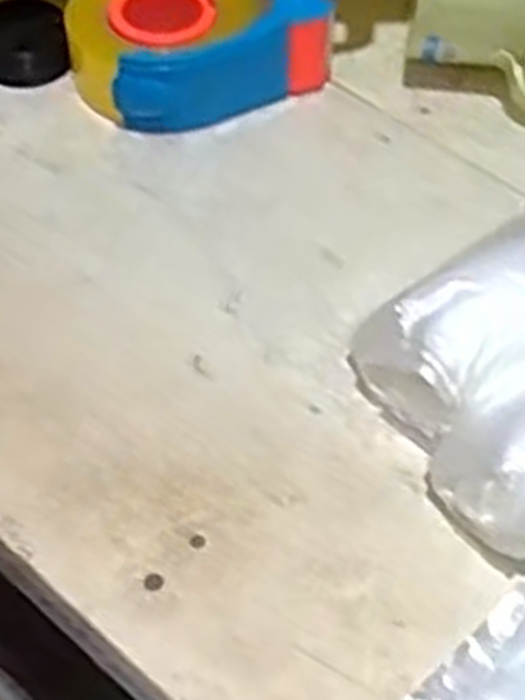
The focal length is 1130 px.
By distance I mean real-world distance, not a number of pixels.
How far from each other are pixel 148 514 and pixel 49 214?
229 millimetres

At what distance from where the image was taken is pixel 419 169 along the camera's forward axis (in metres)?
0.773

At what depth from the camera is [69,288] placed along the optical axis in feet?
2.223

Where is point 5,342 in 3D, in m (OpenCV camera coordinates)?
(-0.150, -0.004, 0.654)

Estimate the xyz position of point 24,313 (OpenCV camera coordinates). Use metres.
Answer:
(-0.141, -0.021, 0.665)

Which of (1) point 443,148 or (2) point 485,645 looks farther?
(1) point 443,148

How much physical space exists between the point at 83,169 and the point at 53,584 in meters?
0.297

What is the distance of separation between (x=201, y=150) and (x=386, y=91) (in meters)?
0.152

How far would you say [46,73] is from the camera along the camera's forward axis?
2.684 ft

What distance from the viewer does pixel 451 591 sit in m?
0.571

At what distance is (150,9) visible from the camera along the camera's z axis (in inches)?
30.59

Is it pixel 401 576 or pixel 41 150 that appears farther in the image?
pixel 41 150

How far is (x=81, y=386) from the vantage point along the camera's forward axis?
635 mm

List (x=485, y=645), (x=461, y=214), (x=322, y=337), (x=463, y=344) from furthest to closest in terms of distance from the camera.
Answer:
1. (x=461, y=214)
2. (x=322, y=337)
3. (x=463, y=344)
4. (x=485, y=645)

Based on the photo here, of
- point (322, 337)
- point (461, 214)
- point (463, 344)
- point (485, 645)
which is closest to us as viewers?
point (485, 645)

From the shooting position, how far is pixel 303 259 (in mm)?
705

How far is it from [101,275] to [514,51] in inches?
12.74

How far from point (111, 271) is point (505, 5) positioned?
31.7 centimetres

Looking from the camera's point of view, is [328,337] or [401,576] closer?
[401,576]

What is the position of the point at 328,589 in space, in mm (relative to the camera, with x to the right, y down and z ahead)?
(33, 121, 564)

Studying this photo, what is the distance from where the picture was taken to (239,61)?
766mm

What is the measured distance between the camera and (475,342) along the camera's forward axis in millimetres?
592

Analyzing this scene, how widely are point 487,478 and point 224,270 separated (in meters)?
0.220
